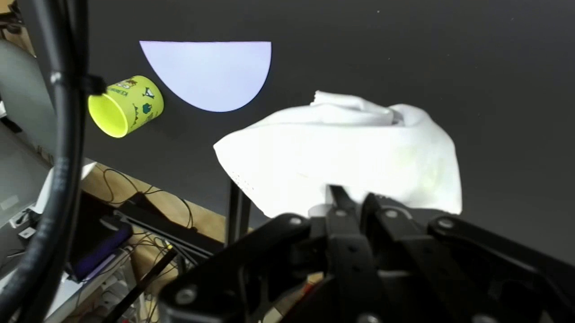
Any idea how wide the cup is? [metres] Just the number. 0.084
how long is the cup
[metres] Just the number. 0.127
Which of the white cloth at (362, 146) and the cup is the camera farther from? cup
